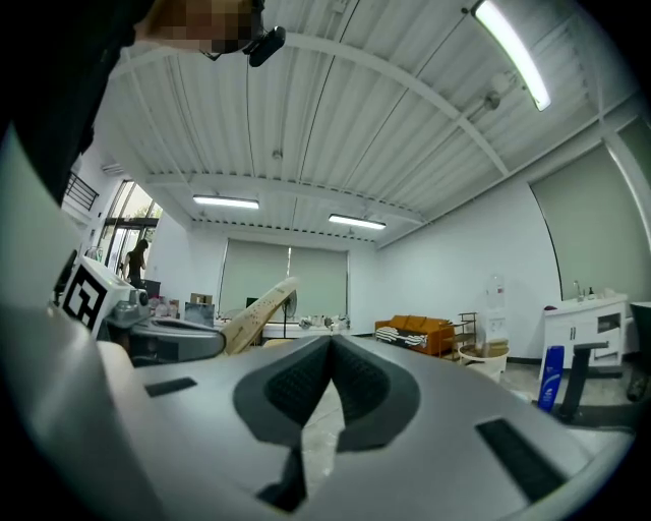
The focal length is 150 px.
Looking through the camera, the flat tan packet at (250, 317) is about 0.18 m away.
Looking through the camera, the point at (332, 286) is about 4.45 m away.
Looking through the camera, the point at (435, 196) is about 2.55 m away.
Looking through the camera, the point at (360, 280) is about 4.66 m away.
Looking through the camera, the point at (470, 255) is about 2.24 m away.
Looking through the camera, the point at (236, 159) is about 1.85 m away.
